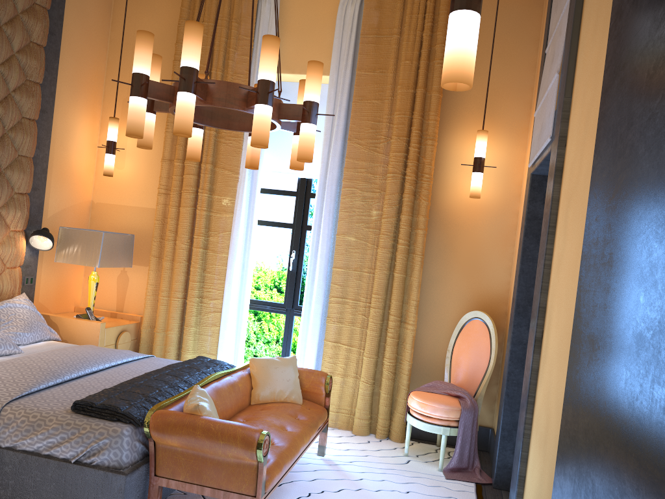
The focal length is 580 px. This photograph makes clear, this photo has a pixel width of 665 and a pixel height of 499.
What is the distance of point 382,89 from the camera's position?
4779mm

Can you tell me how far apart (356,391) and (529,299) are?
168 cm

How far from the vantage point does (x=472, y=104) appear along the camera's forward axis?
4773 mm

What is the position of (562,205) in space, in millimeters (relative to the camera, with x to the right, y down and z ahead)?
(1099, -267, 2748)

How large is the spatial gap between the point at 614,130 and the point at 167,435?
242 centimetres

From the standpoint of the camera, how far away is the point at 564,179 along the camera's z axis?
2.78 m

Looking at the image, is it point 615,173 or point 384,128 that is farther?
point 384,128

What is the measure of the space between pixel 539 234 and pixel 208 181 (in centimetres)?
278

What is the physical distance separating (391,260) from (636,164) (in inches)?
152

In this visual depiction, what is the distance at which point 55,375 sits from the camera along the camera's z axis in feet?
10.9

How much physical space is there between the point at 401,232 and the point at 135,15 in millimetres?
3265

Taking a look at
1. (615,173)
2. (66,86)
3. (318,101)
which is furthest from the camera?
(66,86)

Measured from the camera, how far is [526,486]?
2.83 meters

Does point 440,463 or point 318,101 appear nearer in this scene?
point 318,101

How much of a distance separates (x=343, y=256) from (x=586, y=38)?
263 centimetres

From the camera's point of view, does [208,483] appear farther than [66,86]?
No

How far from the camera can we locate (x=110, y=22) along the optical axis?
17.9 feet

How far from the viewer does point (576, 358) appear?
1.09 meters

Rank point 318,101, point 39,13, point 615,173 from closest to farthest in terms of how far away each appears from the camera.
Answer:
point 615,173 < point 318,101 < point 39,13

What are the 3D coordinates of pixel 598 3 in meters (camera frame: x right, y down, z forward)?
(1.14, -1.10, 2.46)

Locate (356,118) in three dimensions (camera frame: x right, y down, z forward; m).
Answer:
(0.20, -1.20, 4.82)

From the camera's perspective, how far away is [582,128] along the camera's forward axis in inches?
97.5

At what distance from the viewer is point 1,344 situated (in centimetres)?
378
